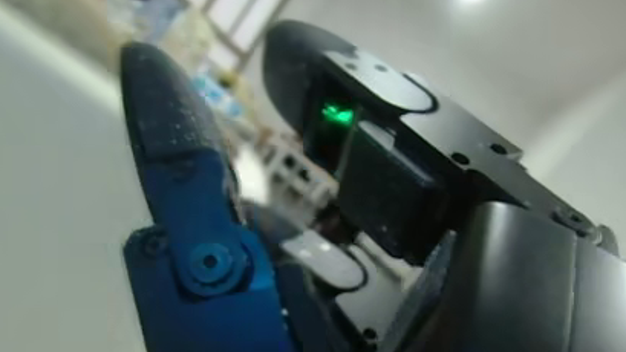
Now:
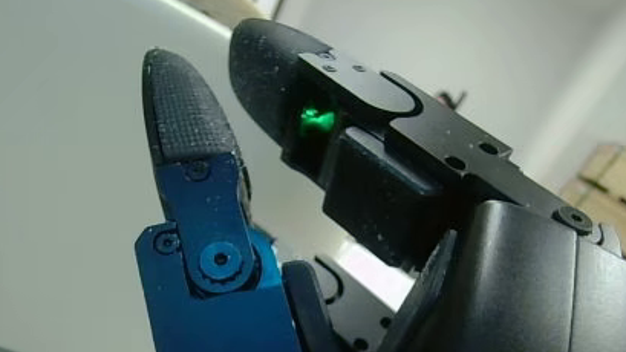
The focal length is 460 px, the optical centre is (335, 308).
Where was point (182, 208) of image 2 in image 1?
on the gripper
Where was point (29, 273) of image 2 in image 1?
out of view
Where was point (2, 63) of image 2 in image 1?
out of view
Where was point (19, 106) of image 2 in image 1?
out of view
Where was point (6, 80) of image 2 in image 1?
out of view
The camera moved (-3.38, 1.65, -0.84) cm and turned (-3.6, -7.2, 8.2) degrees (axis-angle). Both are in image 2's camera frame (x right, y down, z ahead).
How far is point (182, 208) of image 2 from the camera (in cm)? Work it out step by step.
Match in image 1: it moves with the camera, so can't triangulate
Depth by eye ≈ 7.5 cm
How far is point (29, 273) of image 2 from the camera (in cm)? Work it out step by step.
Match in image 1: out of view, so can't triangulate
Depth by eye ≈ 19.4 cm
